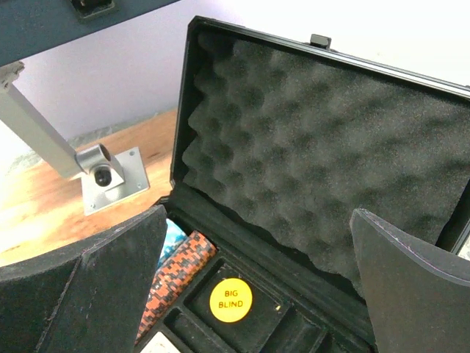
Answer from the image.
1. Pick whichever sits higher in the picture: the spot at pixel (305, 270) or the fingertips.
the fingertips
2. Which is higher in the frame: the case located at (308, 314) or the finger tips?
the finger tips
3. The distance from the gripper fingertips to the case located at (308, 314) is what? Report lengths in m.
0.22
